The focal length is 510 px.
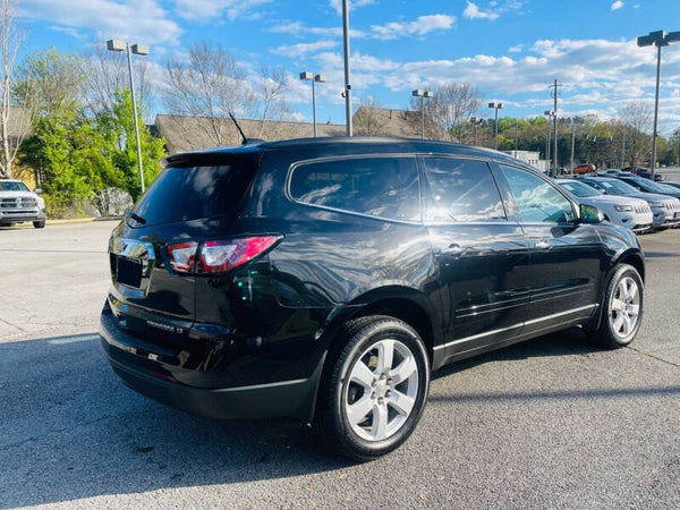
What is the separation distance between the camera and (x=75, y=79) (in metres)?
29.1

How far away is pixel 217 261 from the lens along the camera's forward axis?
2523 millimetres

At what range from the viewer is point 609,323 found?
4.64 meters

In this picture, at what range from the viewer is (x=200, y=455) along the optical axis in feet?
10.00

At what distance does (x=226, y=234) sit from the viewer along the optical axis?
8.36 ft

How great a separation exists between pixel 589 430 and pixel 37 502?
10.5 feet

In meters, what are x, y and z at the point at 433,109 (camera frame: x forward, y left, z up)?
(48.34, -8.90, 13.86)

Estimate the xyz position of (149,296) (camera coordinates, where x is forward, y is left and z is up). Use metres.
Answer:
(2.81, 1.06, -0.23)

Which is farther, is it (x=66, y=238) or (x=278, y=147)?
(x=66, y=238)

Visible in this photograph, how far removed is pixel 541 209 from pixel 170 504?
3.39 metres

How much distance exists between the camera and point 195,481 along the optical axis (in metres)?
2.77

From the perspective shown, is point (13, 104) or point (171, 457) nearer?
point (171, 457)

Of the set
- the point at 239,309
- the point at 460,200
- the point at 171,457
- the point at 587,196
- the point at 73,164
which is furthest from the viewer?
the point at 73,164

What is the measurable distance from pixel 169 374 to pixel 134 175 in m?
27.5

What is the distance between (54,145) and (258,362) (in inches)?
1119

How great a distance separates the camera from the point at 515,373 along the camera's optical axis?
4.23 m

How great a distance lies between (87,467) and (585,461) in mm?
2832

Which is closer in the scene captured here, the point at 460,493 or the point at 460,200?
the point at 460,493

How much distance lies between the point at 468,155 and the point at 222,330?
222cm

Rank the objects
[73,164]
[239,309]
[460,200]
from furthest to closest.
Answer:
[73,164], [460,200], [239,309]

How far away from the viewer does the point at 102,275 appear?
898cm

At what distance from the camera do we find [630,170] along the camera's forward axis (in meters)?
61.7

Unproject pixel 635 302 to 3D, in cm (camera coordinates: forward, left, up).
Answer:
(496, -289, -46)
